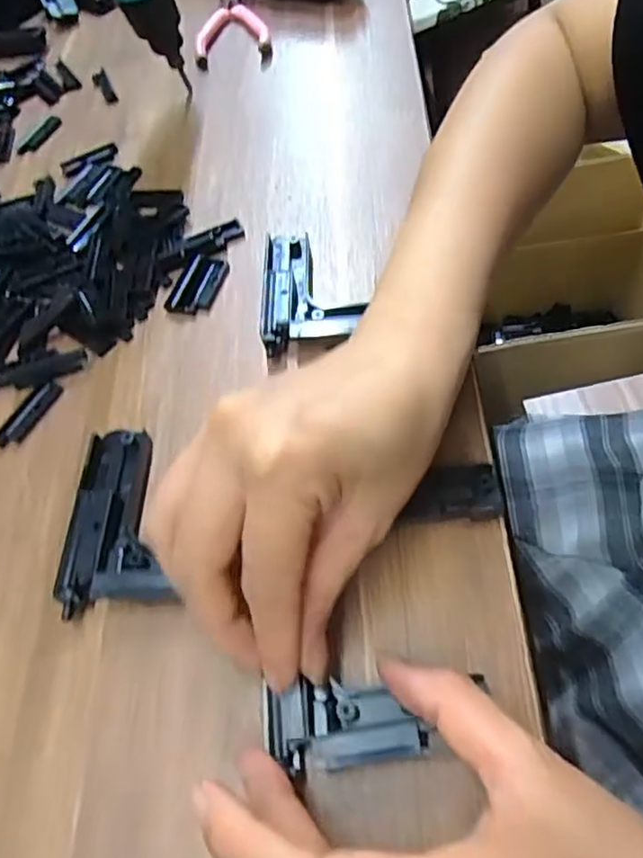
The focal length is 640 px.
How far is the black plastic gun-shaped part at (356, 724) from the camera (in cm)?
20.9
